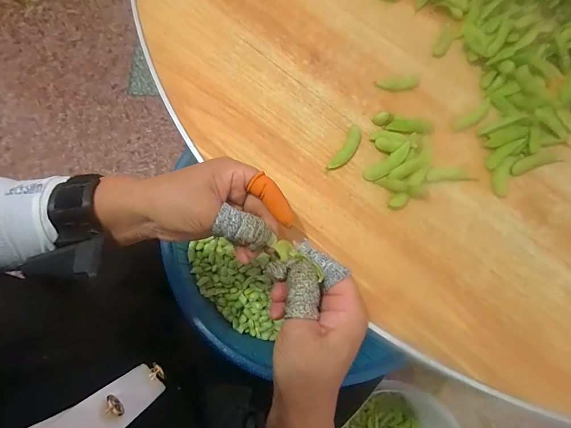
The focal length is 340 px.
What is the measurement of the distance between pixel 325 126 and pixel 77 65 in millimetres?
1337

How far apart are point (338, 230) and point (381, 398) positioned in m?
0.696

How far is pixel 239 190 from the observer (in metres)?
0.269

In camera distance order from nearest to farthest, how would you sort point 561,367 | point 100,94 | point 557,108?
point 561,367
point 557,108
point 100,94

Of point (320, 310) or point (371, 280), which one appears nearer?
point (320, 310)

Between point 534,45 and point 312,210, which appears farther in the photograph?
point 534,45

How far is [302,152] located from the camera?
0.333 m

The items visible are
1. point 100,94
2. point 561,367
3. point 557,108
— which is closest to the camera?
point 561,367

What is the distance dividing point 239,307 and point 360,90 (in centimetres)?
32.9

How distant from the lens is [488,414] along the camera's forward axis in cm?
100.0

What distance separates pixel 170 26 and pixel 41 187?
0.734 feet

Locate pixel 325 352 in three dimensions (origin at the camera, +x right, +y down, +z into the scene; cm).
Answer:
(2.5, 8.8, 21.6)

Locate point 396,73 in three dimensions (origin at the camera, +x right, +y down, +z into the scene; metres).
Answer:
(0.120, -0.151, 0.363)

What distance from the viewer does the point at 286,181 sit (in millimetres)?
325

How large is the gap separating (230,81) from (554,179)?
0.345m

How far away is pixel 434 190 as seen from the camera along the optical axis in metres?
0.326

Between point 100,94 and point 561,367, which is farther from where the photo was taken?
point 100,94

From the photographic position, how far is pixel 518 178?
0.333m

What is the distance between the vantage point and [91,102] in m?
1.208

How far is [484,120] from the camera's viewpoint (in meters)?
0.346

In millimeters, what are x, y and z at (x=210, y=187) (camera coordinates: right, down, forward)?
(-57, -20, 255)

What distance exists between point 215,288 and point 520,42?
0.466 m

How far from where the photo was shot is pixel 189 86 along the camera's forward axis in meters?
0.348
